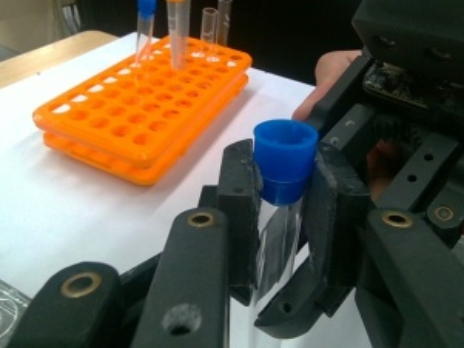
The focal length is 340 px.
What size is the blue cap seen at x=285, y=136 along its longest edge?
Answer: About 2.5 cm
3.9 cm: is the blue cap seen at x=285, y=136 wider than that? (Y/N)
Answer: N
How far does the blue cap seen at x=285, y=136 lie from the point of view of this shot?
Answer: About 9.9 cm
